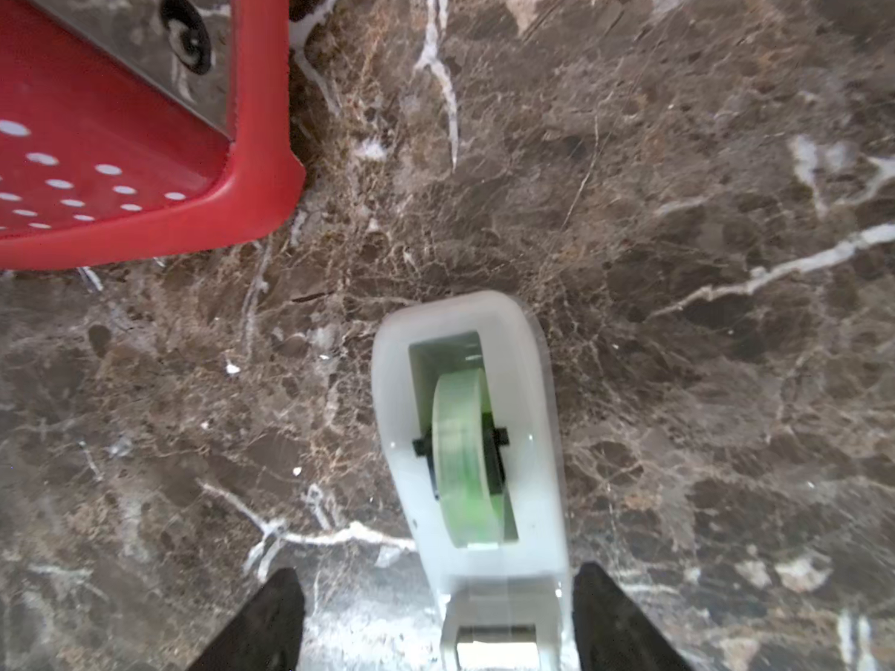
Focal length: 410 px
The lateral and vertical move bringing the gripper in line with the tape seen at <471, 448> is 0.009 m to the right and 0.017 m up.
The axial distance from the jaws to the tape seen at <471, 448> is 0.027 m.
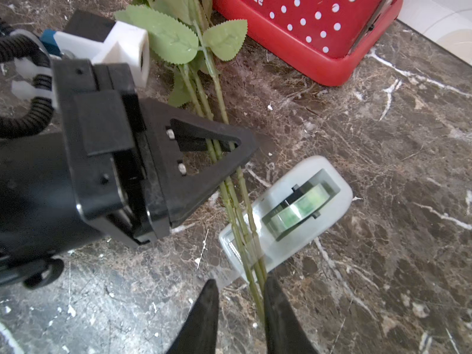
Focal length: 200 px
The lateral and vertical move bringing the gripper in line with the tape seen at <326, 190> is 0.070 m to the right and 0.005 m up.
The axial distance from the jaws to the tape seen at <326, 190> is 0.080 m.
